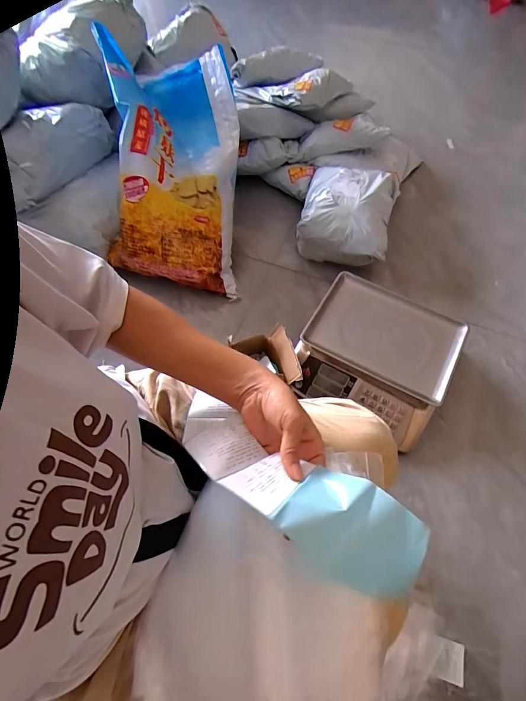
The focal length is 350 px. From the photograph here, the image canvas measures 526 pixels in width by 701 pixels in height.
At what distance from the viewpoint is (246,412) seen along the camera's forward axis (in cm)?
37.7

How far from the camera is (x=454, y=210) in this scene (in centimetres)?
110.2

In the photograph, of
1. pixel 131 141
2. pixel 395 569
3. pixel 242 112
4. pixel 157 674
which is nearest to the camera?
pixel 395 569

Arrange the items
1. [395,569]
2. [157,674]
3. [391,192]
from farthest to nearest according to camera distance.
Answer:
[391,192]
[157,674]
[395,569]

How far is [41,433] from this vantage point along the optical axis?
232mm

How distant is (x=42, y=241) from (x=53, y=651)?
0.333 m

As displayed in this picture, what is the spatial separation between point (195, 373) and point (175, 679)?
0.290m

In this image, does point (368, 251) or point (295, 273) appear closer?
point (368, 251)

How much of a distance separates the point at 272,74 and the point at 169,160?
628 mm

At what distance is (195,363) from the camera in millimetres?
384

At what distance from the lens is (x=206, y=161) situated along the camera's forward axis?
93.6cm

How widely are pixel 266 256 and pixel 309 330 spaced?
37.5cm

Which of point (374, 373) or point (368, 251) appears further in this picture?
point (368, 251)

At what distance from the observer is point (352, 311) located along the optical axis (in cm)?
84.9

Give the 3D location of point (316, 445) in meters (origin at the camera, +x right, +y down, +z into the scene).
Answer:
(0.054, 0.098, 0.356)

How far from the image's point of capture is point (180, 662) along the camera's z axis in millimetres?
333

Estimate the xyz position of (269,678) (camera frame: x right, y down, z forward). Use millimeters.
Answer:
(6, 293, 310)

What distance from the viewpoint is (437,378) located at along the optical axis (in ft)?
2.458

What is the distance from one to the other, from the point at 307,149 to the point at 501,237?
662 millimetres

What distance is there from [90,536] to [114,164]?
110.8 centimetres

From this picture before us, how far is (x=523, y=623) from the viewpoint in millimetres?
631

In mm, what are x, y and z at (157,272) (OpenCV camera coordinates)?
(-293, -217, 961)

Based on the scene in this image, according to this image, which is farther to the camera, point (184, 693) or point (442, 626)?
point (442, 626)
